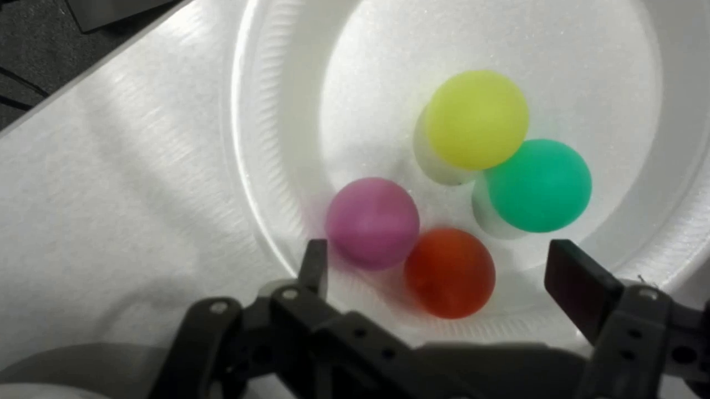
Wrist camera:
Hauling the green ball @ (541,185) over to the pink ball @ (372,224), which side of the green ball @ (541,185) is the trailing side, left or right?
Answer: right
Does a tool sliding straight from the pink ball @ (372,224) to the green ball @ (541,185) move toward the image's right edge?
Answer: yes
